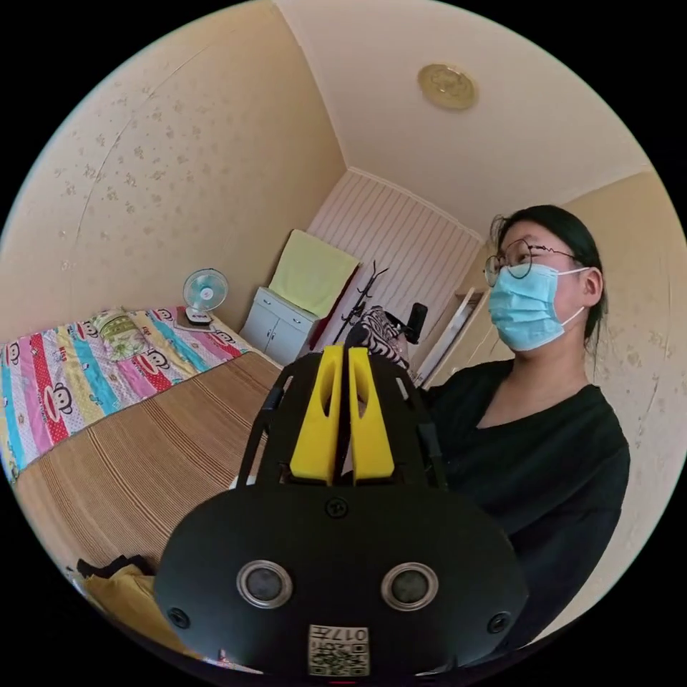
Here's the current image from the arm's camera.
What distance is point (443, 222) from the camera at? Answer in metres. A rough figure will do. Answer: 2.36m
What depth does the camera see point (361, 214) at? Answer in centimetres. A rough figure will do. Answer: 248cm
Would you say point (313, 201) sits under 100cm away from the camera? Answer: No
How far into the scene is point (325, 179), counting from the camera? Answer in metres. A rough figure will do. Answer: 2.14m
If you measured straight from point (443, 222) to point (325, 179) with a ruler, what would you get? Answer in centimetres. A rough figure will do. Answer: 176cm
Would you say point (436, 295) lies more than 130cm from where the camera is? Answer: Yes
